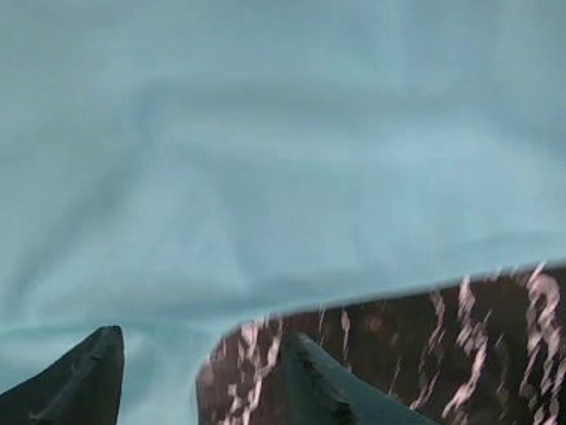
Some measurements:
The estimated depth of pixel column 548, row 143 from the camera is 34.2 cm.
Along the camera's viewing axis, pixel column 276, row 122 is 28.2 cm out.
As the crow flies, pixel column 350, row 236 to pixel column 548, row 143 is 12.4 cm.
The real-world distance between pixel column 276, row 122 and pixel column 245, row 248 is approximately 6.2 cm.
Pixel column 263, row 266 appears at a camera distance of 29.6 cm.
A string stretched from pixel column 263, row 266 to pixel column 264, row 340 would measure 4.2 cm.
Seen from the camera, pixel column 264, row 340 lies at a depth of 30.7 cm.
